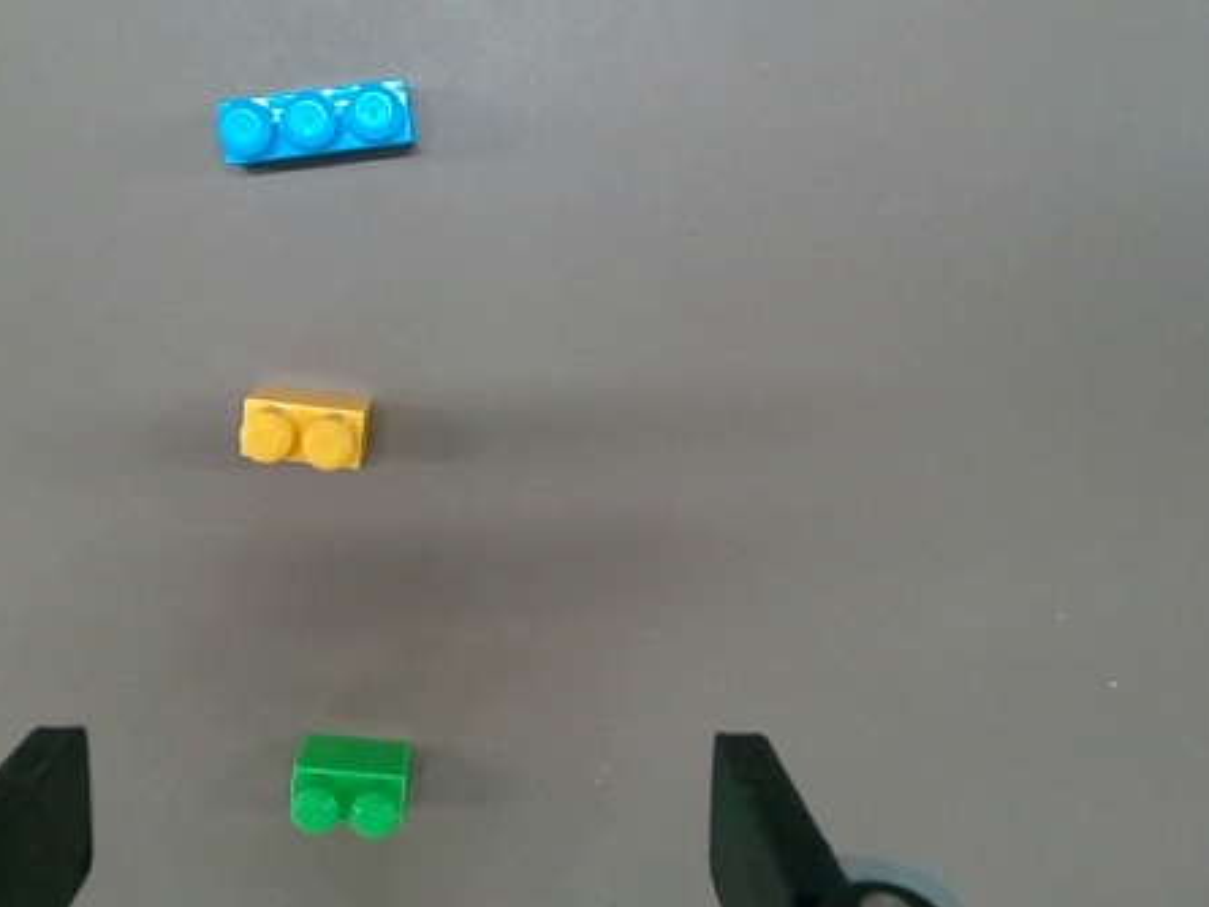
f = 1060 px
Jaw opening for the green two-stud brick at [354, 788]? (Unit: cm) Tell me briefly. About 4.7 centimetres across.
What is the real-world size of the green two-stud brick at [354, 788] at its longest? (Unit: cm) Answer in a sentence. I'd guess 6.5 centimetres.
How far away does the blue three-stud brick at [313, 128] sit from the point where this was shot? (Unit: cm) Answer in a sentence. The camera is 51.1 centimetres from the blue three-stud brick at [313, 128].
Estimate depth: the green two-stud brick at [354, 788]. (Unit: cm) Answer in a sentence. I'd say 57.4 centimetres.
